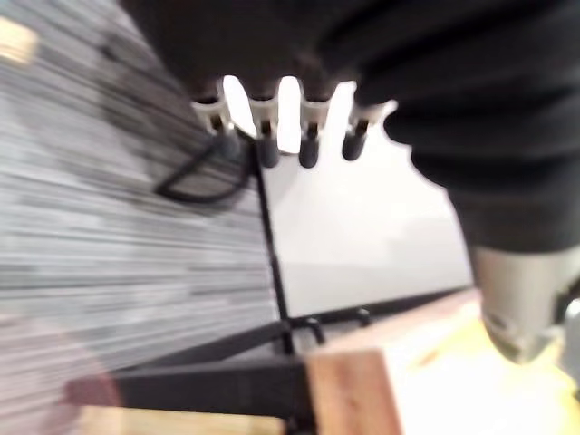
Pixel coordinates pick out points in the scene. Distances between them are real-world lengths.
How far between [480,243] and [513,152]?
0.224 ft

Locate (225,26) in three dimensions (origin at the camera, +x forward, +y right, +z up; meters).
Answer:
(0.060, -0.016, 0.043)

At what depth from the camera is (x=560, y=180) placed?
5.0 centimetres

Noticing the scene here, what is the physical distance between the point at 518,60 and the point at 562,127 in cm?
1.1

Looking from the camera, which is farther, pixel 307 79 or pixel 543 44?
pixel 307 79

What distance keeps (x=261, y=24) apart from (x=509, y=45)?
4.6cm

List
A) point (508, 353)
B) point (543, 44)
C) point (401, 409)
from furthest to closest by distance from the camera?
point (508, 353), point (401, 409), point (543, 44)

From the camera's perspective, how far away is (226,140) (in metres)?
0.150

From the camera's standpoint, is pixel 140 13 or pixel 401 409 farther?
pixel 401 409

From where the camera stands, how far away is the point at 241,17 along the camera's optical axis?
0.057 meters

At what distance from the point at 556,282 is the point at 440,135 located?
0.316ft

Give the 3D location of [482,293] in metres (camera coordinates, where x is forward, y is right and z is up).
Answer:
(0.129, 0.086, -0.032)

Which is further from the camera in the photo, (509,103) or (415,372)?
(415,372)

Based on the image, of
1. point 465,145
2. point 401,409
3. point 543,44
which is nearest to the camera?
point 543,44

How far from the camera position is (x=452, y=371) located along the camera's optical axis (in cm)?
14.2

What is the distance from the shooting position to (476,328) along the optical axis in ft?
0.598

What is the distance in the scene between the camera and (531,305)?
0.121 m

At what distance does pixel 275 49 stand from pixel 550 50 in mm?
51

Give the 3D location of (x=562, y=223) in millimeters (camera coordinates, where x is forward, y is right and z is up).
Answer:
(80, 77, 0)

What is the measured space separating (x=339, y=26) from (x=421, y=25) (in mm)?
13

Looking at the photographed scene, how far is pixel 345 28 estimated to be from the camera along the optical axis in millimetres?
46

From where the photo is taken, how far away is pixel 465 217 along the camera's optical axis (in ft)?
0.307

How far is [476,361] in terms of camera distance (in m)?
0.163
